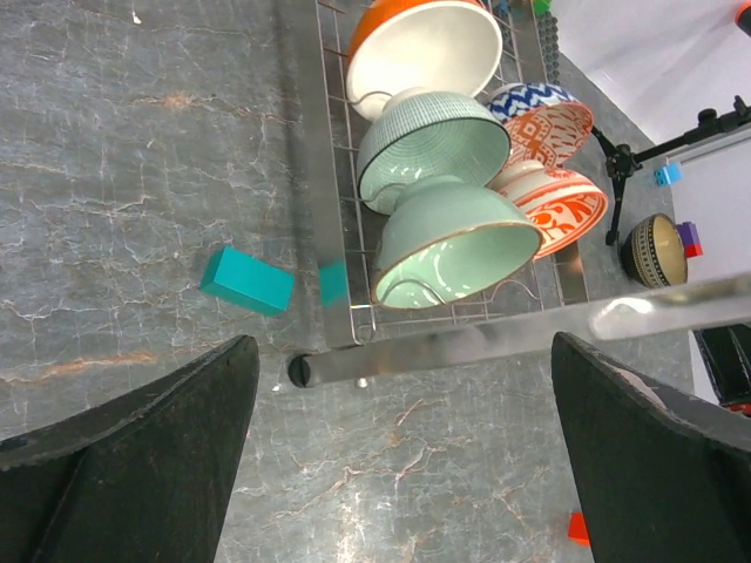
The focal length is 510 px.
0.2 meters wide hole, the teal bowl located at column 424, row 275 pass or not yep
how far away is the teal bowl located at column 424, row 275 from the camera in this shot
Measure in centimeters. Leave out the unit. 36.6
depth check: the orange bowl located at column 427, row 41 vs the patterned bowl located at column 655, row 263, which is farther patterned bowl
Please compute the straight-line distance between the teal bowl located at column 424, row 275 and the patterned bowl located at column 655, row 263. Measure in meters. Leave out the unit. 0.438
